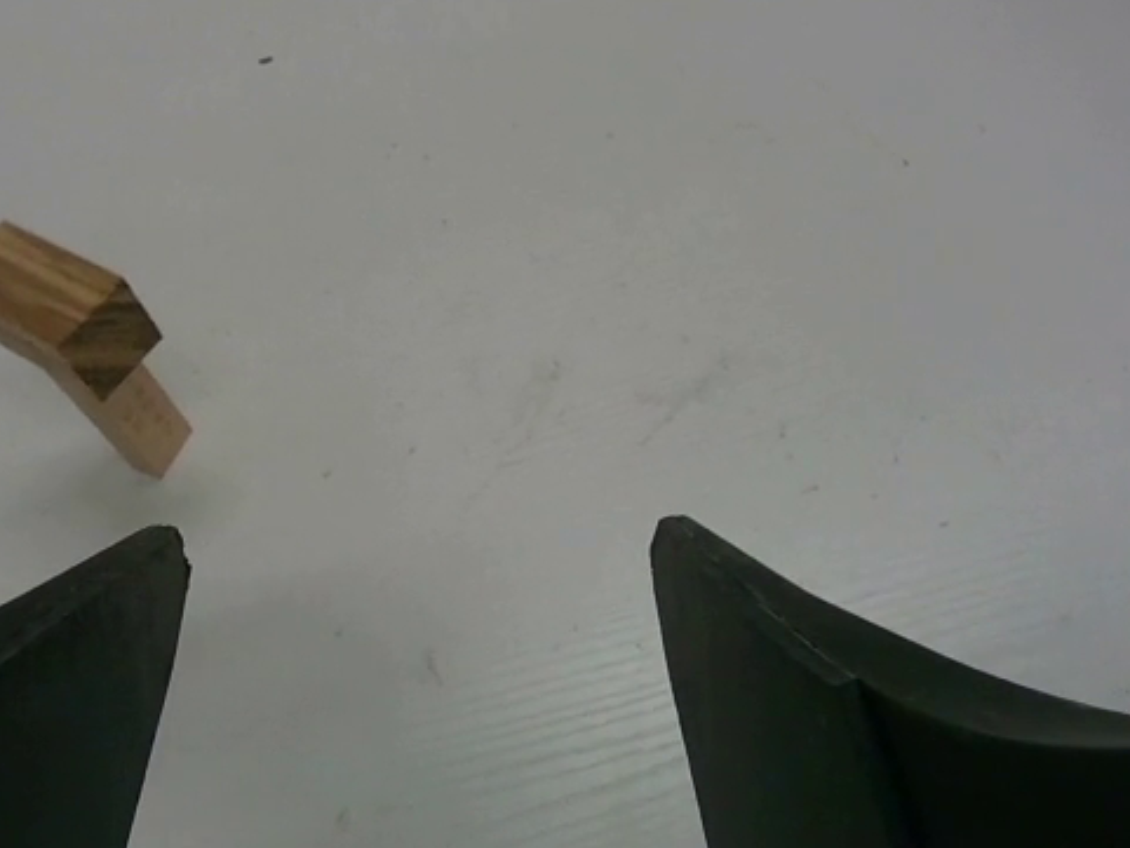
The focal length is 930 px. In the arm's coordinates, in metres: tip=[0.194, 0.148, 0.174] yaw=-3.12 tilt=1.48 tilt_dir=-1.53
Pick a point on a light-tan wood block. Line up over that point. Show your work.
Light-tan wood block: pixel (41, 299)
Where the gripper would land: (536, 788)
Offset right in the image ≈ -0.131 m
Offset up in the image ≈ 0.123 m
Image right, in the arm's axes = (cos(yaw), sin(yaw)) = (cos(-3.12), sin(-3.12)) = (-1.000, -0.022)
Image up, in the arm's axes = (-sin(yaw), cos(yaw)) = (0.022, -1.000)
Move = offset right * image right + offset up * image up = -0.131 * (-1.000, -0.022) + 0.123 * (0.022, -1.000) = (0.134, -0.120) m
Target = tip + move = (0.194, 0.148) + (0.134, -0.120) = (0.328, 0.028) m
Distance to move = sqrt(0.134^2 + (-0.120)^2) = 0.180 m
Lined up before the move (within 0.02 m)? 0.180 >= 0.02, so no
